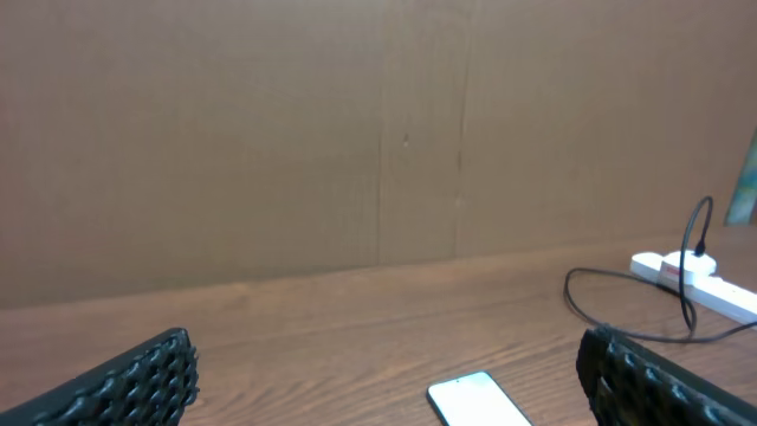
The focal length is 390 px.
Operator: offset fingertips→the phone located at <471, 402>, gripper frame, all three axes
Robot: You'd move 0.092 metres to the right, 0.266 metres down and 0.190 metres forward.
